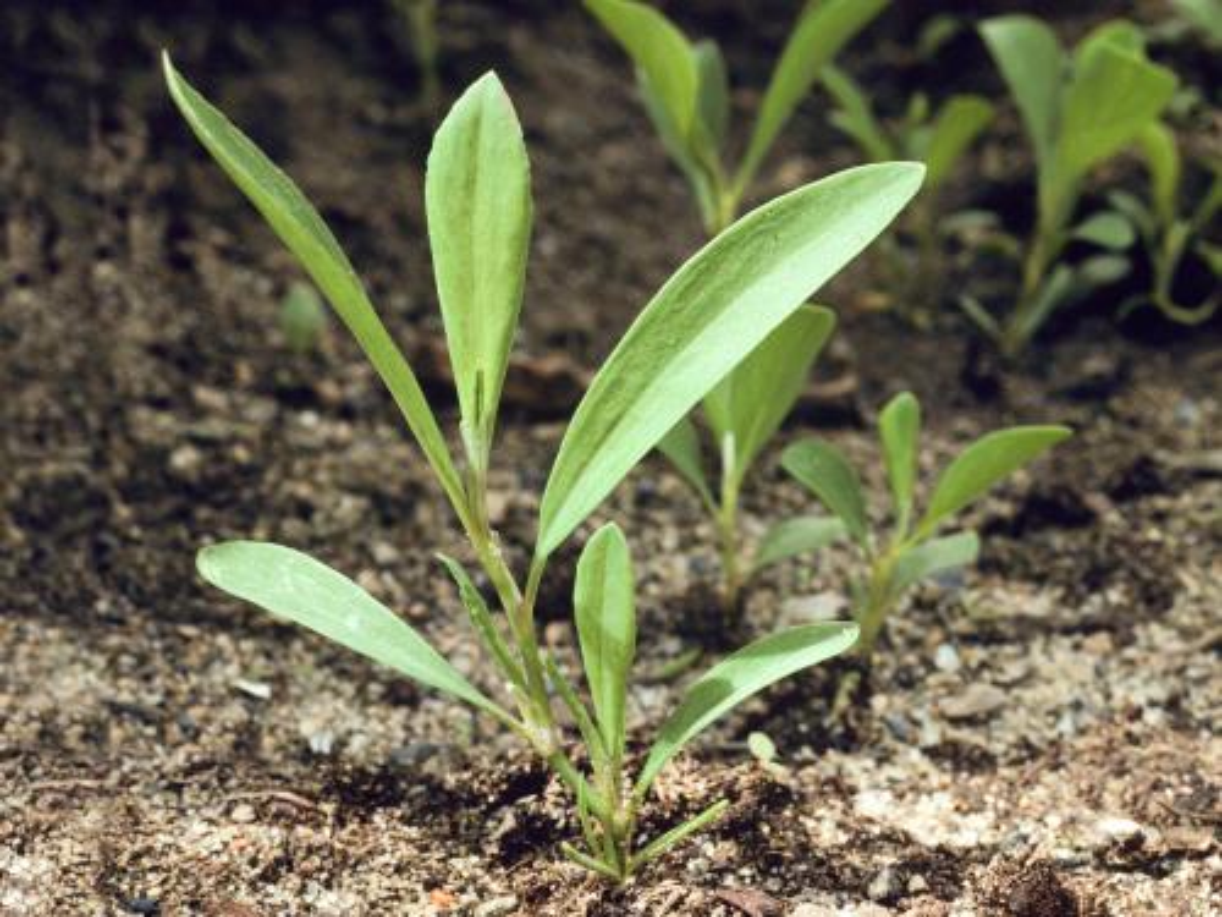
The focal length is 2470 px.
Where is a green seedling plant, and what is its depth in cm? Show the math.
Position in the image: (582, 460)
Opposite edges: (494, 79), (582, 864)
Apparent size = sqrt((582 - 494)^2 + (864 - 79)^2) = 790 px
Actual size: about 7.1 cm
Distance from the camera = focal length * actual size / apparent size = 2470 * 7.1 / 790 = 22.2 cm
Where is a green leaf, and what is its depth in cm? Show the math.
Position in the image: (318, 265)
Opposite edges: (167, 55), (460, 504)
Apparent size = sqrt((460 - 167)^2 + (504 - 55)^2) = 536 px
Actual size: about 4.6 cm
Distance from the camera = focal length * actual size / apparent size = 2470 * 4.6 / 536 = 21.2 cm
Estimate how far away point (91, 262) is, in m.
0.32
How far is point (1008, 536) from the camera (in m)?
0.30
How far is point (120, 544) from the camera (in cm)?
28.5
